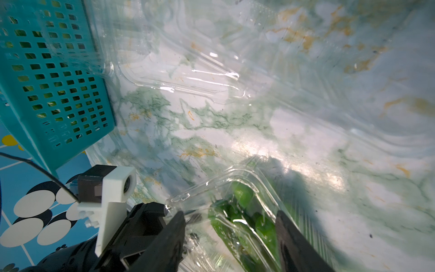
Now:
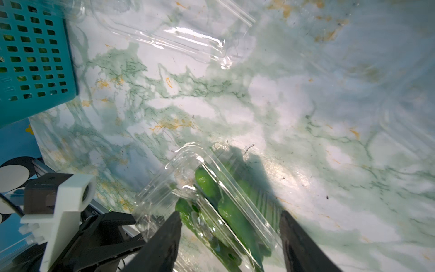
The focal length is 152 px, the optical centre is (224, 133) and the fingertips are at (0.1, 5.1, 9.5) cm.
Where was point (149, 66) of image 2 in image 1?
[172, 102]
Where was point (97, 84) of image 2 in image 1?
[130, 116]
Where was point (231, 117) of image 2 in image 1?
[254, 148]
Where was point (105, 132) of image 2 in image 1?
[140, 156]
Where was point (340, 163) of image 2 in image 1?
[386, 201]
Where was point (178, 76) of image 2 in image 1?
[198, 110]
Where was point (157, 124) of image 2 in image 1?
[183, 152]
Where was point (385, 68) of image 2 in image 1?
out of view
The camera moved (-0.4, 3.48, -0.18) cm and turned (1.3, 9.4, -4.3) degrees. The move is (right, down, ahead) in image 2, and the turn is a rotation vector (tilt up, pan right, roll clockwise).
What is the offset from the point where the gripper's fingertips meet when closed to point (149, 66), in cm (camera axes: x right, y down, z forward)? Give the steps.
In image 1: (172, 102)
Lens distortion: small, but non-square pixels can throw off triangulation
Depth ≈ 17.8 cm
Right of the camera ≈ -8.8 cm
Down from the camera ≈ -7.3 cm
From the fingertips = (right, down, depth) − fingertips = (-8.8, -7.3, 17.8) − (0.1, 5.1, 9.5) = (-8.9, -12.4, 8.3) cm
Would the fingertips close on that exact spot? no
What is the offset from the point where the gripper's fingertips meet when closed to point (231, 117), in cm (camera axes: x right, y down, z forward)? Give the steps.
In image 1: (254, 148)
Lens distortion: small
Without the rotation = (254, 148) rotated by (-1.3, -9.4, 4.3) degrees = (227, 152)
Parallax in y = 152 − 117 = 35 px
Pixels from centre = 152 − 133 = 19 px
Depth = (focal length × move down − pixels from centre × move ahead) ÷ parallax = (152 × 3.48 − 19 × (-0.18)) ÷ 35 = (528.96 − (-3.42)) ÷ 35 = 532.38 ÷ 35 = 15.2 cm
Right of the camera = (x − centre x) × depth ÷ focal length = (231 − 224) × 15.2 ÷ 152 = 0.7 cm
Down from the camera = (y − centre y) × depth ÷ focal length = (117 − 133) × 15.2 ÷ 152 = -1.6 cm
From the fingertips = (right, down, depth) − fingertips = (0.7, -1.6, 15.2) − (0.1, 5.1, 9.5) = (0.6, -6.7, 5.7) cm
Would the fingertips close on that exact spot? no
